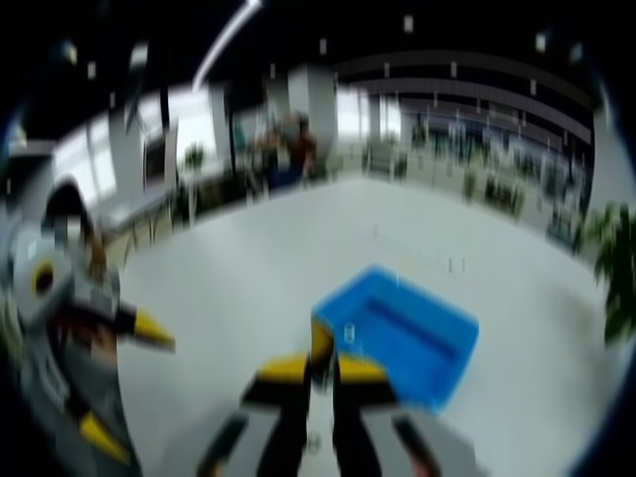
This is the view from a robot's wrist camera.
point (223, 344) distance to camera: 23.9 centimeters
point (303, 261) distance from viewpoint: 39.9 centimeters
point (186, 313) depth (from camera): 28.1 centimeters
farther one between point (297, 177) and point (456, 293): point (297, 177)
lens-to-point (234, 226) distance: 54.7 centimeters
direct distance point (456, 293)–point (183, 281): 50.4 centimeters
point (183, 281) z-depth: 34.8 centimeters
